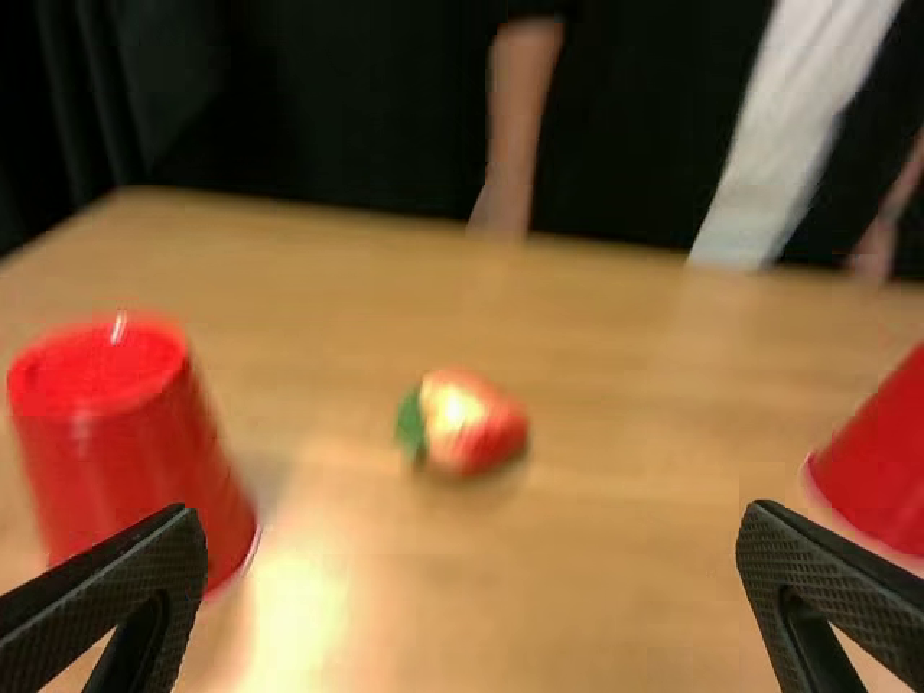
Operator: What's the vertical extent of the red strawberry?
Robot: The red strawberry stands 50 mm high.
